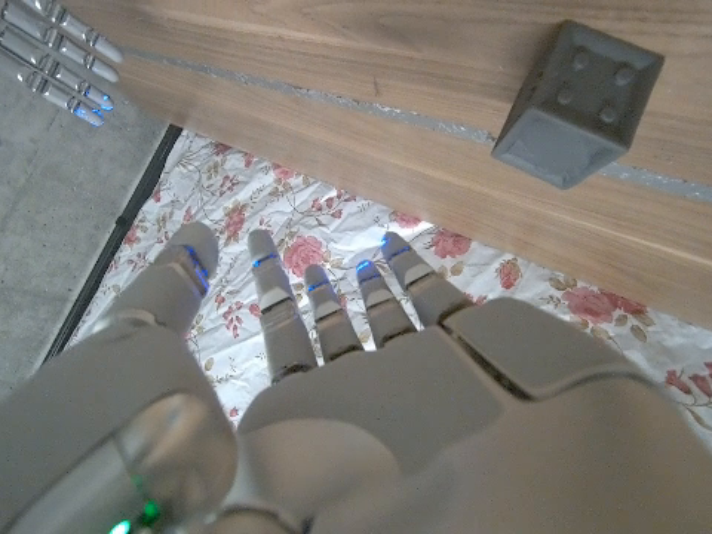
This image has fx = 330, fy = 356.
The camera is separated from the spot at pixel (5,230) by 27 inches.
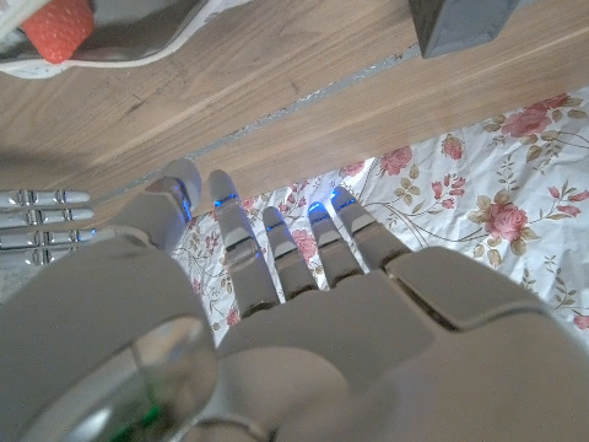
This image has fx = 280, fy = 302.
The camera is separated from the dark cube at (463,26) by 8 inches.
